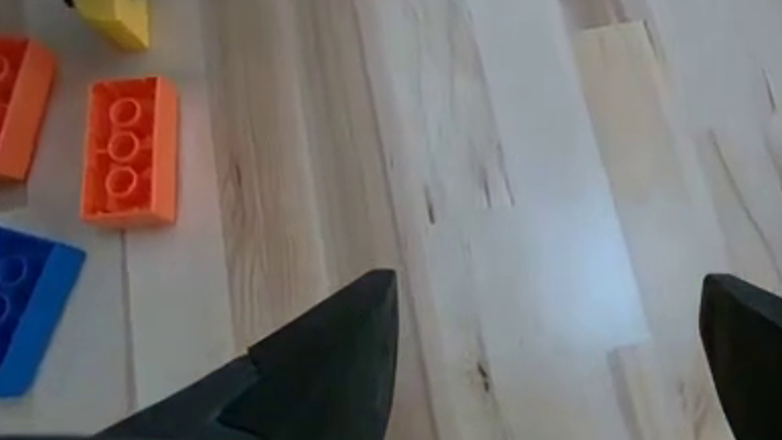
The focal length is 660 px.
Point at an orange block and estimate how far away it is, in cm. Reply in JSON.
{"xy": [130, 144], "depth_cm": 28.9}
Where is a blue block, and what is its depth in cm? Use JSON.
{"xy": [23, 272], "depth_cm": 27.4}
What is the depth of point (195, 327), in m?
0.28
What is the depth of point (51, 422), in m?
0.27
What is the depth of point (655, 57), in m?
0.32
